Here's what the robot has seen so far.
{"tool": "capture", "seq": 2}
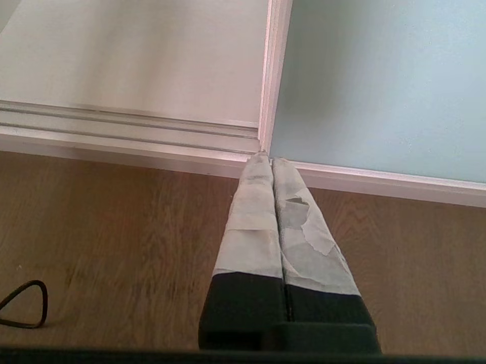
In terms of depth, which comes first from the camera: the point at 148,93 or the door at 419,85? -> door at 419,85
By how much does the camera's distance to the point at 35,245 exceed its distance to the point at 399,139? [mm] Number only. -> 111
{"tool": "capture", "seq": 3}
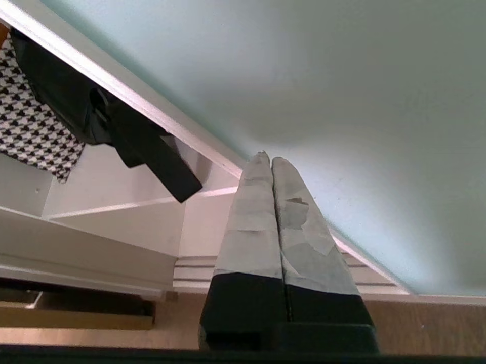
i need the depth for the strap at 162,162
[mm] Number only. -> 419
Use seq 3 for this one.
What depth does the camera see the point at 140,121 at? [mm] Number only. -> 410
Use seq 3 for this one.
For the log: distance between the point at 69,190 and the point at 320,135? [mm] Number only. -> 684
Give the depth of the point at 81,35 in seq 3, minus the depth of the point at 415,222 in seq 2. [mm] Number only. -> -628
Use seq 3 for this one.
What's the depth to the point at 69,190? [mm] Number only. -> 685
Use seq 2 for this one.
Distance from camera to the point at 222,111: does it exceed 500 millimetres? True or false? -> true
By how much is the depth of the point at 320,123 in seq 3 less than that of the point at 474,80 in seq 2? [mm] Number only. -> 318
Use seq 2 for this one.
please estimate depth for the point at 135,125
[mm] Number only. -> 748
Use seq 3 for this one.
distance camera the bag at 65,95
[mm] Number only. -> 456
